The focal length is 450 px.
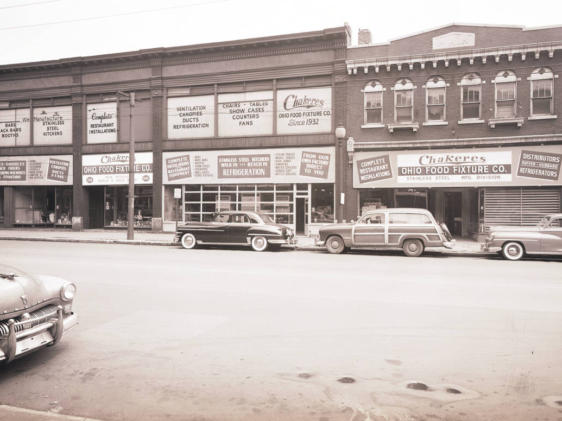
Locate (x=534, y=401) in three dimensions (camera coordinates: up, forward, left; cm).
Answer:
(-165, 398, -219)

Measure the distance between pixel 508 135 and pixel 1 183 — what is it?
27.9 m

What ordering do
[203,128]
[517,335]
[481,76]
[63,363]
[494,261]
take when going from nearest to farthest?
[63,363], [517,335], [494,261], [481,76], [203,128]

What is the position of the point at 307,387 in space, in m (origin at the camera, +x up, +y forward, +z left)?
(-1.64, 4.20, -0.24)

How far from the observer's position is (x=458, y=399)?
399 cm

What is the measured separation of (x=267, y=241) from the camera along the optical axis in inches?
686

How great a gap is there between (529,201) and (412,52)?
336 inches

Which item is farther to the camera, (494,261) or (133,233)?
(133,233)

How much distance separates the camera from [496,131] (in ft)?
67.2

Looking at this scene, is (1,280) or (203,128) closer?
(1,280)

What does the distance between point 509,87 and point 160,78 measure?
17242 millimetres

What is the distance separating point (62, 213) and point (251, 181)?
39.9 feet

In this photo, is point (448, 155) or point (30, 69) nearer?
point (448, 155)

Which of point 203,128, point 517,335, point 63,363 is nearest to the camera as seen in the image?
point 63,363

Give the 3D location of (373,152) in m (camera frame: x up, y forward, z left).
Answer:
(2.81, 21.89, -4.43)

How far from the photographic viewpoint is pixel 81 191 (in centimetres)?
2573

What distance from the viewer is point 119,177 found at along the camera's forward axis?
82.0ft

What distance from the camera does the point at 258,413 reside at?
12.1 feet

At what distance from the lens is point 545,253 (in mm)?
14545

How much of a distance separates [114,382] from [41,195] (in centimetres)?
2635

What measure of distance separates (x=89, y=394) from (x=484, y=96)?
20.9 meters

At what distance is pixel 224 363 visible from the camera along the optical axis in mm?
4820

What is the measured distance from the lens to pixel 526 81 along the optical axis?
65.8 feet
